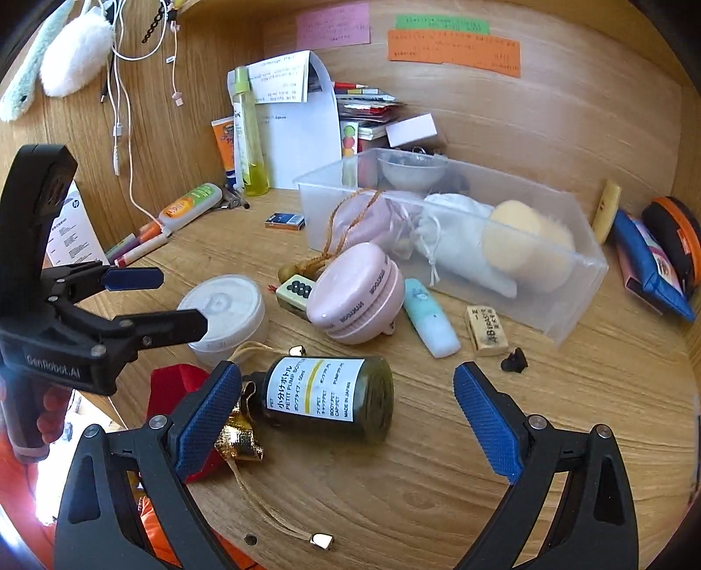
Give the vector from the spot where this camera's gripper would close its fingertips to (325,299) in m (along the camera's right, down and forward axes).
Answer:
(-0.013, -0.032, 0.023)

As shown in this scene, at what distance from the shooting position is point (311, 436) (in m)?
0.13

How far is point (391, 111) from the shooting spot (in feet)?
1.06

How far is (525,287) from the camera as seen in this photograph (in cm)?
16.0

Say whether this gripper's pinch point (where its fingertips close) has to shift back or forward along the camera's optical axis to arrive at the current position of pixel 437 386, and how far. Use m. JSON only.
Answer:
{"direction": "forward", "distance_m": 0.021}

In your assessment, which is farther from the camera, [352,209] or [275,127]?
[275,127]

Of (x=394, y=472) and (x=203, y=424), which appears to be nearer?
(x=203, y=424)

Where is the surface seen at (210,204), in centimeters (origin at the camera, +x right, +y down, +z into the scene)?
(-20.8, -13.4, 36.2)

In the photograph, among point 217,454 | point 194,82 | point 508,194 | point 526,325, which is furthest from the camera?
point 194,82

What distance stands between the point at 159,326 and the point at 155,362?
0.09 m

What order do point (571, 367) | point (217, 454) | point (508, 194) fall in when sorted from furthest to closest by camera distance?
point (508, 194) → point (571, 367) → point (217, 454)

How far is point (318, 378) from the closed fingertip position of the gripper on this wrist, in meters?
0.03

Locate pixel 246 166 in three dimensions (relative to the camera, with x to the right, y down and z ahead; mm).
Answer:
(-154, -193, 368)

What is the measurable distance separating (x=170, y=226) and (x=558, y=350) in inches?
18.29

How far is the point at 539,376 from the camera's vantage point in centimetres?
14.5

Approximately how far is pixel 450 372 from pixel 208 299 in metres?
0.17

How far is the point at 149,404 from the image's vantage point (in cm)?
13.4

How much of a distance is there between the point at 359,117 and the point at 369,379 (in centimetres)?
34.2

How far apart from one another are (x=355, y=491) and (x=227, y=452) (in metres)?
0.07

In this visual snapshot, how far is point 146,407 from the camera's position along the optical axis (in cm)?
13.5

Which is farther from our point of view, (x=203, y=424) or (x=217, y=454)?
(x=217, y=454)

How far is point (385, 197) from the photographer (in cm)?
18.2

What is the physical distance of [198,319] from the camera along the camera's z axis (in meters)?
0.13

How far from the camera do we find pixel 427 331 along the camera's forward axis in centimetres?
16.9

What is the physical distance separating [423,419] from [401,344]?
0.182 feet

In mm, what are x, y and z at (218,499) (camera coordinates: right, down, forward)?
(-66, 108, 98)

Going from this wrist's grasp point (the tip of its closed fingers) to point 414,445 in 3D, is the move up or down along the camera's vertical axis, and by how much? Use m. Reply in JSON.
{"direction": "down", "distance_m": 0.045}
